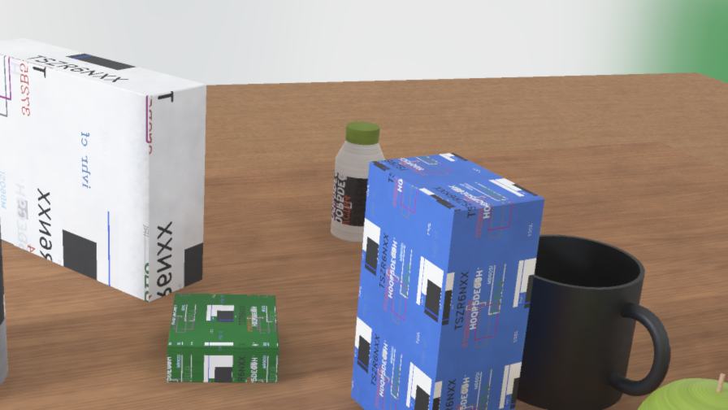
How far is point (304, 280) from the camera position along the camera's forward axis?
82.2 centimetres

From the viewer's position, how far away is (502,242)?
0.553 metres

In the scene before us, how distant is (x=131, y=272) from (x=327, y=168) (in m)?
0.377

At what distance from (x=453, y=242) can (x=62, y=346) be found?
307 mm

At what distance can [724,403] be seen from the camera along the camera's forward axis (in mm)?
529

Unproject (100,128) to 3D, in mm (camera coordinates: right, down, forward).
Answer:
(-195, -56, 746)

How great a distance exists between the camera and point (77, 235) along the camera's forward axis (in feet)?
2.599

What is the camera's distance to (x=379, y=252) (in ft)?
1.971

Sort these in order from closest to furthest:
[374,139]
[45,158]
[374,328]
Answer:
[374,328] < [45,158] < [374,139]

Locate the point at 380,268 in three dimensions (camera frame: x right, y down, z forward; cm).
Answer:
(1.0, 3.8, 60.1)

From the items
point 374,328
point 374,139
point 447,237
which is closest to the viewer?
point 447,237

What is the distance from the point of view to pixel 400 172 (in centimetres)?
58.2

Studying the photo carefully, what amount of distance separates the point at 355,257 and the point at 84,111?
0.263m

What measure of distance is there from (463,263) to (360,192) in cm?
35.7

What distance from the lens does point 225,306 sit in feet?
2.313

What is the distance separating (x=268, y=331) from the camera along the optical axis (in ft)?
2.211

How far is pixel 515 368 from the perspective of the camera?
0.592 metres

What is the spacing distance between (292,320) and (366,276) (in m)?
0.152

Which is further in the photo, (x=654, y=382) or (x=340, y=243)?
(x=340, y=243)

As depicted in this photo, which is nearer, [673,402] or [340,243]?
[673,402]

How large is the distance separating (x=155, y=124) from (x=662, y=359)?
0.380 meters

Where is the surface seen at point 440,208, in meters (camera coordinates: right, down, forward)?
(0.041, 0.002, 0.539)
